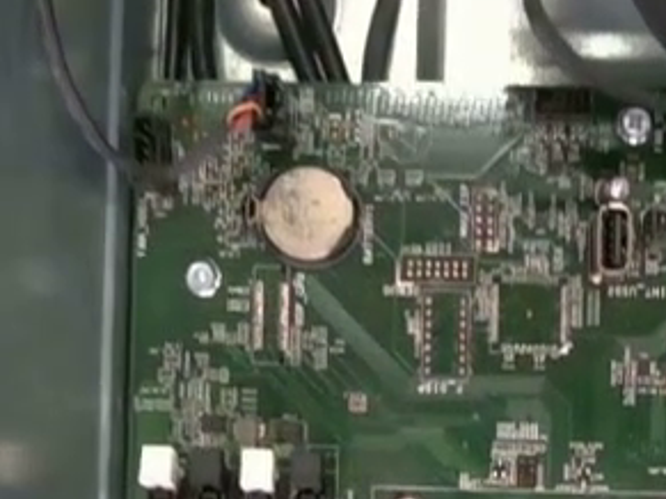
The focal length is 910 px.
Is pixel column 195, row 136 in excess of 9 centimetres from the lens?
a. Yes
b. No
a.
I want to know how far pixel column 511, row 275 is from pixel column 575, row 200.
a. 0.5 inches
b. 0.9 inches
b.
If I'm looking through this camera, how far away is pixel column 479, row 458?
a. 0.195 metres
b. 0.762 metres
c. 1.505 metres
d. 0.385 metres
a.
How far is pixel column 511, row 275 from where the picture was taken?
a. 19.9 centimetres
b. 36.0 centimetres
a.
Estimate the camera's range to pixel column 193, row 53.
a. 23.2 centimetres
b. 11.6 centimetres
a.
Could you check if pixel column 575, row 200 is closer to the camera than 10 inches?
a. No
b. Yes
b.
